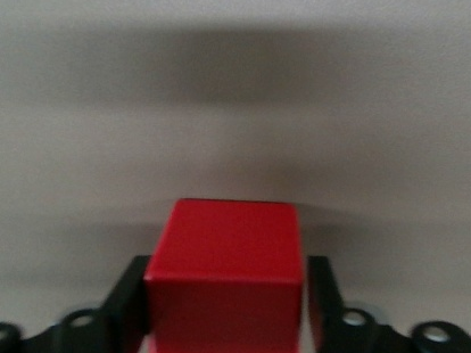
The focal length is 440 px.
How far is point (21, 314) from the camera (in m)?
0.19
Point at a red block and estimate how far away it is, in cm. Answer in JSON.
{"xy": [225, 265], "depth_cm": 13.6}
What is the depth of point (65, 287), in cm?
18.9
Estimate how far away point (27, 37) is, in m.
0.16
